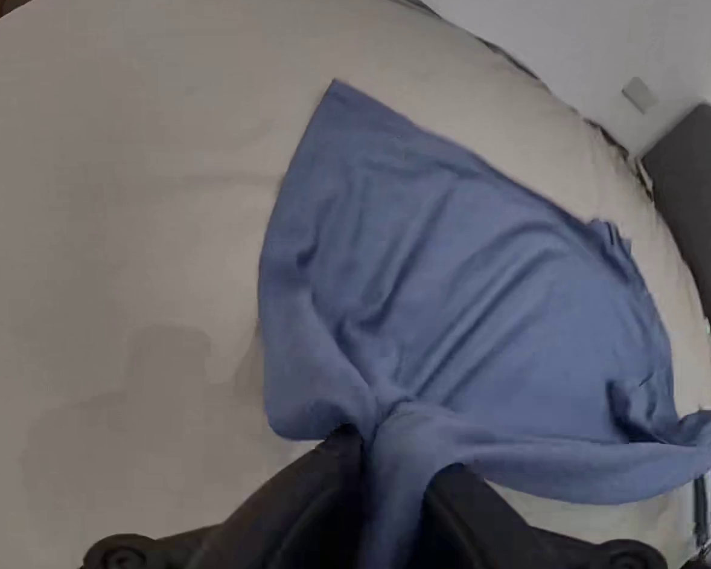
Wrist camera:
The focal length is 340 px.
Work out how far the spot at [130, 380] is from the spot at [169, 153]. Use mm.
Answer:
about 204mm
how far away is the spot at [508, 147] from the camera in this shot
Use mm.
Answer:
about 552mm
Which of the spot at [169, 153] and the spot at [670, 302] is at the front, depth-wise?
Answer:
the spot at [169, 153]
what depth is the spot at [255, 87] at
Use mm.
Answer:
about 363mm
